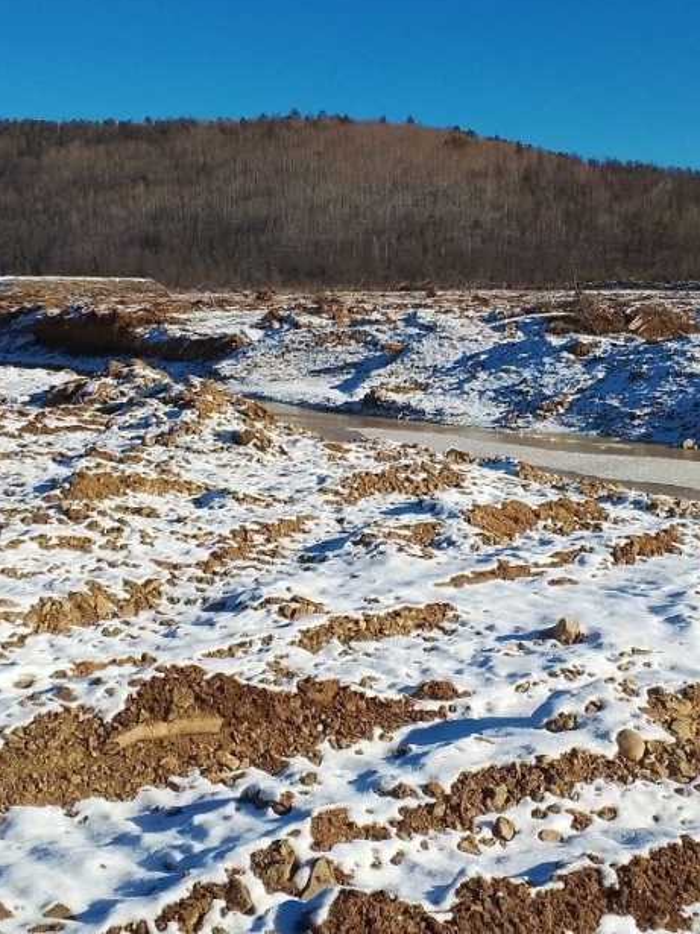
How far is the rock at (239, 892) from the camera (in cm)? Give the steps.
Edge pixels: (233, 874), (246, 915)
Real size ≈ 17.0 cm
Apparent size = √((246 - 233)² + (915 - 874)²) = 43 px
Focal length ≈ 920 px
Depth = focal length × real size / apparent size = 920 × 17.0 / 43 = 363.7 cm
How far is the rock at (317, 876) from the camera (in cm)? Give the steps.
Edge pixels: (300, 894), (338, 874)
Real size ≈ 17.6 cm
Apparent size = √((338 - 300)² + (894 - 874)²) = 43 px
Depth = focal length × real size / apparent size = 920 × 17.6 / 43 = 376.6 cm
